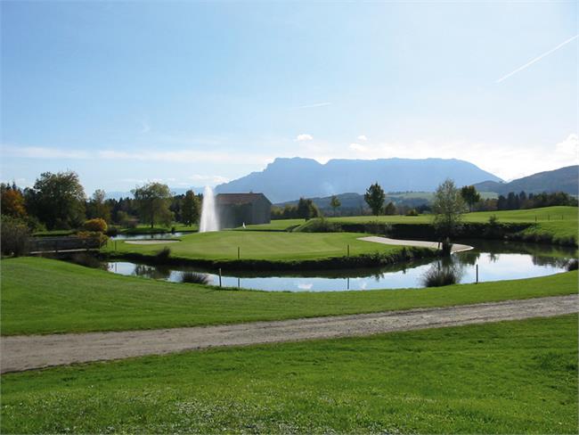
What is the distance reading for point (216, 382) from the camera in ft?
30.2

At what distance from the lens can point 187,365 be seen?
1049cm

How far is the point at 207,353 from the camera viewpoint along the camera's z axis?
11.4 metres

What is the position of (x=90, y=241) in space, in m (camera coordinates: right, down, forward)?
(-21.95, 2.60, 47.62)

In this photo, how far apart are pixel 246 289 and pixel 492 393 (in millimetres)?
16944

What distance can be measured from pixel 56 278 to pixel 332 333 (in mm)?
16981

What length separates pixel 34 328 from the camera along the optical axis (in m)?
13.6

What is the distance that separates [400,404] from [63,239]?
160 feet

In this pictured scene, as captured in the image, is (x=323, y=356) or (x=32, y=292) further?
(x=32, y=292)

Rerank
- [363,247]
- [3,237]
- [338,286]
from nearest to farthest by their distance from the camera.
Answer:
[338,286] < [3,237] < [363,247]

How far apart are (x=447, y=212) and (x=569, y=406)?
50.6 meters

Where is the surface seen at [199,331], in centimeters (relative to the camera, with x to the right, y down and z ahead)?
(-284, 356, 1355)

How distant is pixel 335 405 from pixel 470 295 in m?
13.3

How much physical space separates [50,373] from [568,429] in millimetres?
10753

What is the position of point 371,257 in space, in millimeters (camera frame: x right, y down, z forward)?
(7010, 3409, 37156)

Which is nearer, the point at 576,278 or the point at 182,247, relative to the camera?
the point at 576,278

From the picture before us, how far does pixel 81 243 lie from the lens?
47.8 meters

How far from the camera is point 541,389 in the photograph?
354 inches

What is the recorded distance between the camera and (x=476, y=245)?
54.7 meters

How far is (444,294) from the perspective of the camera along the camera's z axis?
1931cm

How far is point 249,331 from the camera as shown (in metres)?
13.5

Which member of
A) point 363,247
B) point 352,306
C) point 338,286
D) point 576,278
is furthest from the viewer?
point 363,247

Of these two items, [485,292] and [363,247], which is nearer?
[485,292]
